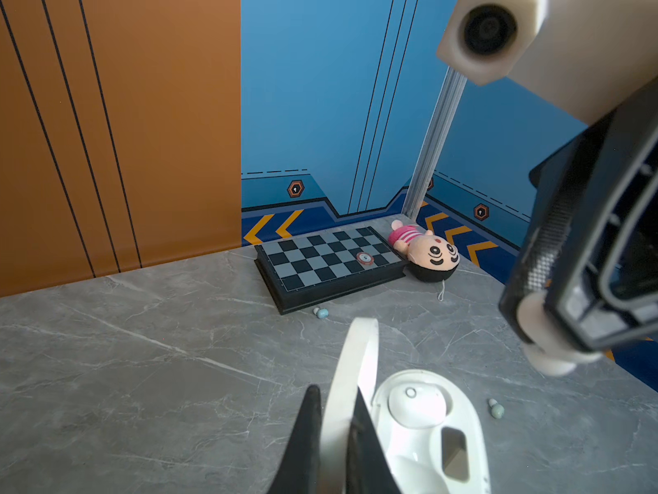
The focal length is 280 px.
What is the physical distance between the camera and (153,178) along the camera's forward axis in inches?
19.37

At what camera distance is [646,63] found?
0.319 feet

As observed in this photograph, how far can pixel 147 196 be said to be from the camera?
1.646ft

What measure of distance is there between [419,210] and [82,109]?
2.877ft

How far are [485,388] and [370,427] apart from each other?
0.488 m

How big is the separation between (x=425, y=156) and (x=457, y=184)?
0.428 ft

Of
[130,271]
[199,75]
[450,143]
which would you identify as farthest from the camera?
[450,143]

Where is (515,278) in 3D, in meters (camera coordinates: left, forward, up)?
(-0.063, 0.092, -0.010)

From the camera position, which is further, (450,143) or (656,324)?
(450,143)

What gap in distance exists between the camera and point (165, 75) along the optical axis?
1.400 feet

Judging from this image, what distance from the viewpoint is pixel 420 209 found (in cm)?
95.4

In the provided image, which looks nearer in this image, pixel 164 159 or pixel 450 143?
pixel 164 159

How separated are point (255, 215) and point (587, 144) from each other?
61.3 cm

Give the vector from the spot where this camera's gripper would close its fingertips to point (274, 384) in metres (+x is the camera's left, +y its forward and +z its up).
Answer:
(0.079, 0.307, -0.134)

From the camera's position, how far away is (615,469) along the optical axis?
1.278 ft

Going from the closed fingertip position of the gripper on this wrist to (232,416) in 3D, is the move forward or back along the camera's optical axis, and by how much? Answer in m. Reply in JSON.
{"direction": "forward", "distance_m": 0.266}

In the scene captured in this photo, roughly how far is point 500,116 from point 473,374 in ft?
1.964

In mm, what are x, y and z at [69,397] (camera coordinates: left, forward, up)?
(318, 348, -172)

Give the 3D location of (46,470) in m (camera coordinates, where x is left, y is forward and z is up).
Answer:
(0.290, 0.293, -0.215)

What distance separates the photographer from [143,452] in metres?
0.317

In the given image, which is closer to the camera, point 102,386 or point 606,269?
point 606,269

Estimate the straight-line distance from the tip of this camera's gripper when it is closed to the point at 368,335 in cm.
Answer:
2.4

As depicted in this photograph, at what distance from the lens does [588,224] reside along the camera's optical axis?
0.076 m

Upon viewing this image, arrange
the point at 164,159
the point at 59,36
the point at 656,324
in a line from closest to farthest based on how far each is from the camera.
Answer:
the point at 656,324, the point at 59,36, the point at 164,159

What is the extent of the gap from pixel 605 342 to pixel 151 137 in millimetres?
567

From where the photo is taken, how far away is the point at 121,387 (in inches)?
14.42

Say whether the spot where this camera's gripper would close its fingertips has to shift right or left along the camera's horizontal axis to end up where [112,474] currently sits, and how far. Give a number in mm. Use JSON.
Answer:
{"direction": "left", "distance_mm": 228}
